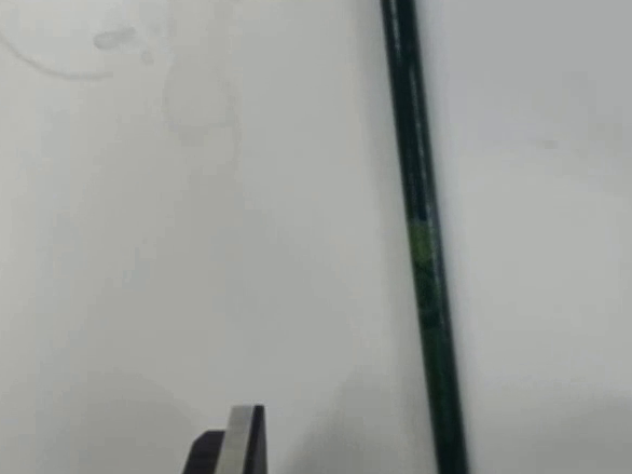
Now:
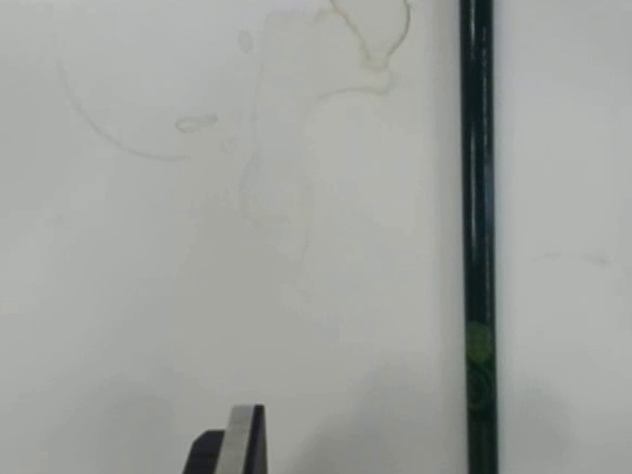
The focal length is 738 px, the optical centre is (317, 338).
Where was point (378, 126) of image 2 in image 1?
[297, 22]
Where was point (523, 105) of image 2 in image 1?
out of view
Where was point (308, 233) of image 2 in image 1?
[236, 143]
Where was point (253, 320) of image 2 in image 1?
[188, 240]
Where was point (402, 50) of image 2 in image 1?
out of view
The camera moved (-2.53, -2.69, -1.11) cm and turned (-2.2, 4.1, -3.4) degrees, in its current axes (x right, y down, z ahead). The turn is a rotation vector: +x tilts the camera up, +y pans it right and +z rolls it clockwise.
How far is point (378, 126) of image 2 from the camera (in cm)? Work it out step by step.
Same point in image 1: (297, 22)
Lens distortion: small
Without the rotation = (297, 22) rotated by (2.2, -4.1, 3.4) degrees = (263, -16)
Parallax in y = -16 − 126 = -142 px
Pixels from centre = -16 − 338 = -354 px
Depth = (focal length × move down − pixels from centre × move ahead) / parallax = (738 × (-2.69) − (-354) × (-1.11)) / (-142) = (-1985.22 − 392.94) / (-142) = -2378.16 / (-142) = 16.7 cm
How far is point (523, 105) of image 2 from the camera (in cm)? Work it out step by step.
Same point in image 1: out of view, so can't triangulate
Depth ≈ 16.4 cm
